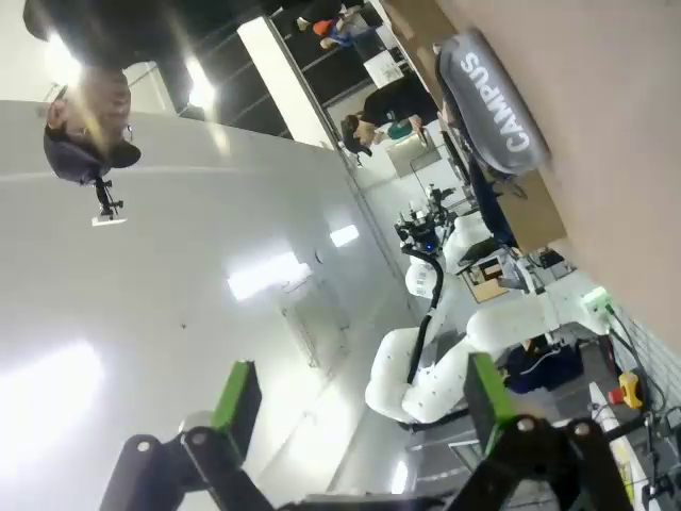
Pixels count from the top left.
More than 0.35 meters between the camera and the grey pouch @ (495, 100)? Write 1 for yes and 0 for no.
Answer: 1
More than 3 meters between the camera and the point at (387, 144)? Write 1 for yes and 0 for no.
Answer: 1
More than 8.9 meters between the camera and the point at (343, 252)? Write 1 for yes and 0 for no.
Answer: 0
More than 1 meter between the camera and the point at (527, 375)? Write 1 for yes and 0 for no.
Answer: 1
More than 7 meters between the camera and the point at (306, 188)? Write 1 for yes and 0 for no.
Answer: 0
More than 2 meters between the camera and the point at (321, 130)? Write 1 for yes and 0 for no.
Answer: 1
